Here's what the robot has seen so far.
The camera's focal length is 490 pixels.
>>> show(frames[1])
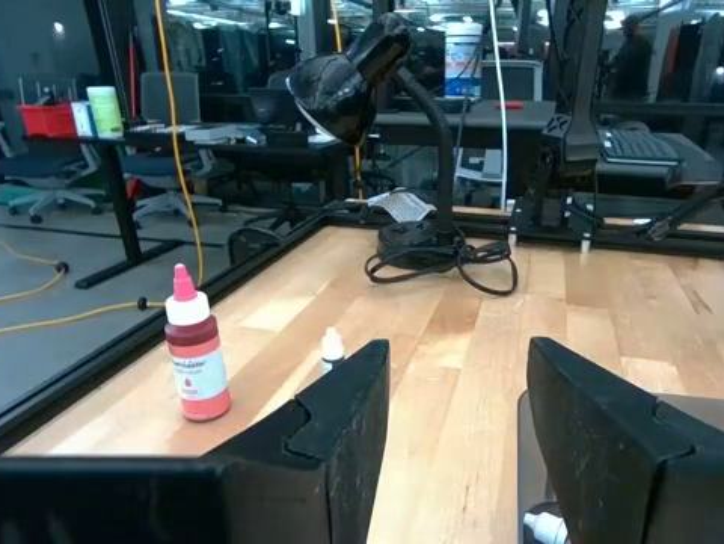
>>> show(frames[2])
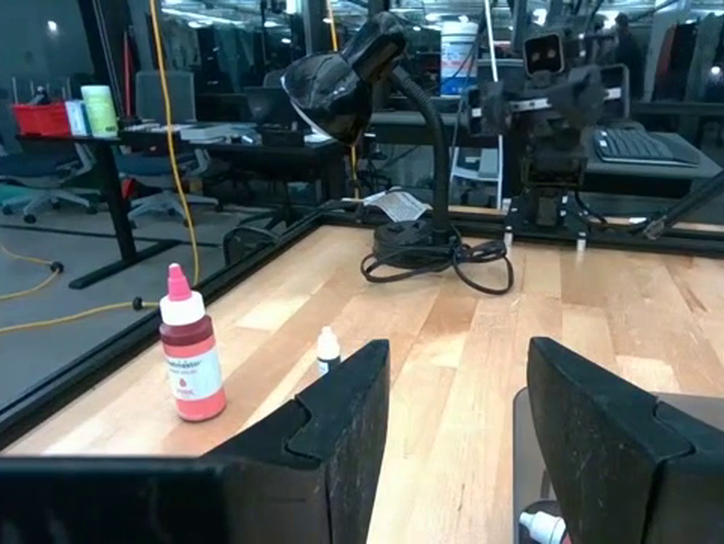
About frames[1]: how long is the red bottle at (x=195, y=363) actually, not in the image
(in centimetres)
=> About 11.8cm
